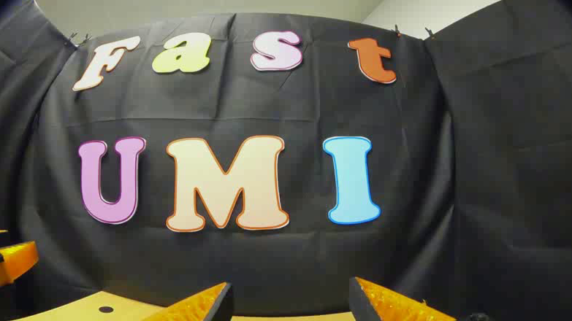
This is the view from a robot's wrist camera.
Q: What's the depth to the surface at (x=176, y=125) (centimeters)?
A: 68.3
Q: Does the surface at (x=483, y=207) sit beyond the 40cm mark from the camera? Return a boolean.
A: true
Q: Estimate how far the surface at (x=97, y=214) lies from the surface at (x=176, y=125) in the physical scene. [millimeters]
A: 418
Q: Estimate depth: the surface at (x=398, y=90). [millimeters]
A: 887
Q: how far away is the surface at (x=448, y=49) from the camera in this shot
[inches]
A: 34.2
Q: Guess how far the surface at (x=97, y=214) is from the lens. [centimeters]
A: 53.6
